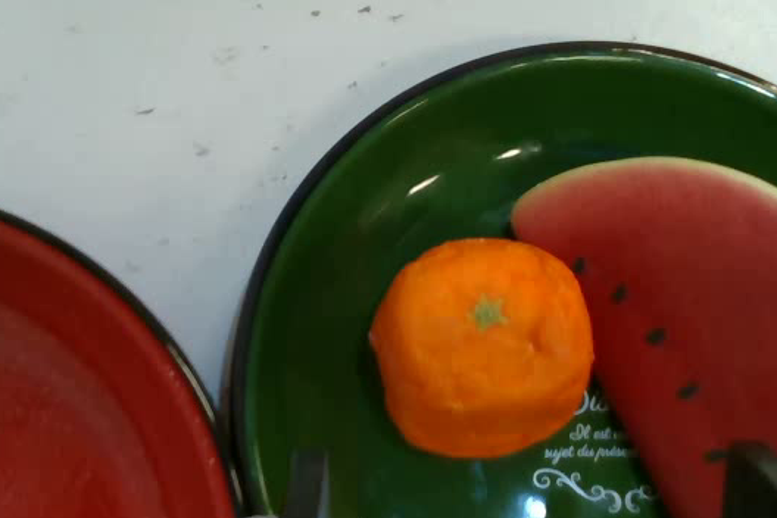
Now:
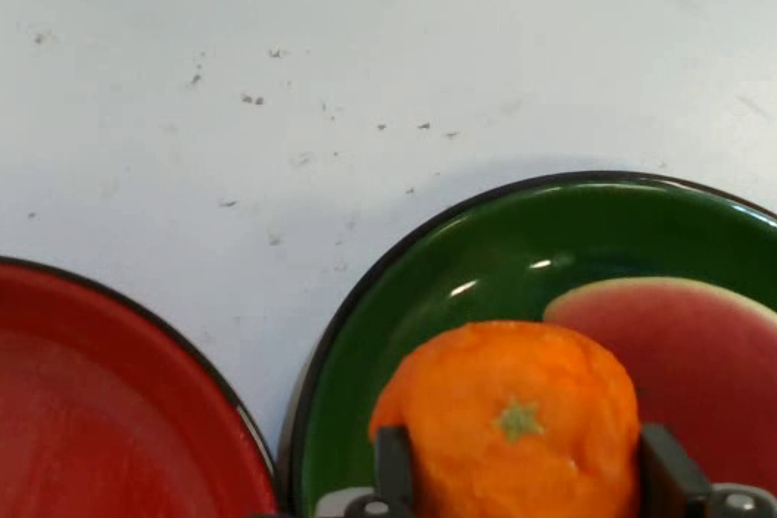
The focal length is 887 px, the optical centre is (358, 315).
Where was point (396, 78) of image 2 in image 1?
out of view
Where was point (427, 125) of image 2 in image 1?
[368, 8]
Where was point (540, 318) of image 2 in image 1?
[510, 216]
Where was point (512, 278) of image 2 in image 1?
[476, 172]
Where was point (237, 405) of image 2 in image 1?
[166, 341]
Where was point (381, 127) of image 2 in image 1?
[316, 13]
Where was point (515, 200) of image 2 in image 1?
[472, 82]
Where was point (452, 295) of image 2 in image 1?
[410, 193]
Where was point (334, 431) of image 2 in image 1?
[282, 361]
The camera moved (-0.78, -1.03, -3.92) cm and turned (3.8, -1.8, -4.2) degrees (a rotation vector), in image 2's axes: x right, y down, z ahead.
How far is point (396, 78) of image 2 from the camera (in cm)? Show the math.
Same point in image 1: out of view, so can't triangulate
Estimated depth ≈ 37.5 cm
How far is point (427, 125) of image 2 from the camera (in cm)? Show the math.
Same point in image 1: (368, 8)
Lens distortion: small
With the camera's turn undone = (368, 8) rotated by (-3.8, 1.8, 4.2) degrees = (415, 75)
Parallax in y = 75 − 125 = -50 px
Pixels from centre = 75 − 315 = -240 px
Depth = (focal length × move down − pixels from centre × move ahead) / parallax = (887 × (-1.03) − (-240) × (-3.92)) / (-50) = (-913.61 − 940.8) / (-50) = -1854.41 / (-50) = 37.1 cm
